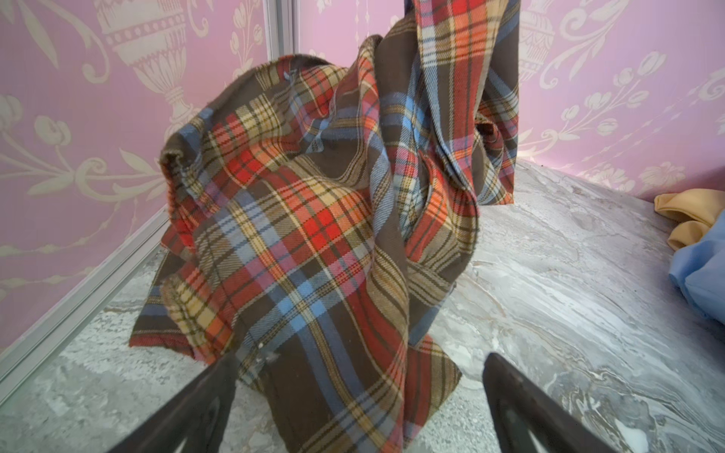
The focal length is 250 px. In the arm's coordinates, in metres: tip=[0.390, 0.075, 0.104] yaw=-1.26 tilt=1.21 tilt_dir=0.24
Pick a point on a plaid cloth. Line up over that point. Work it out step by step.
Plaid cloth: at (273, 277)
Going straight down, the gripper lands at: (342, 394)
Gap right in the image ≈ -0.041 m
Gap up in the image ≈ 0.045 m
Image right, in the arm's axes = (cos(yaw), sin(yaw)) = (cos(-1.26), sin(-1.26)) = (0.306, -0.952)
Image up, in the arm's axes = (-sin(yaw), cos(yaw)) = (0.952, 0.306)
Move = gap right · image right + gap up · image up = -0.041 · (0.306, -0.952) + 0.045 · (0.952, 0.306) = (0.030, 0.053) m
Goal = tip + move = (0.390, 0.075) + (0.030, 0.053) = (0.420, 0.128) m
Length of the move = √(0.030² + 0.053²) = 0.061 m
Already lined up (within 0.02 m)? 0.061 ≥ 0.02, so no
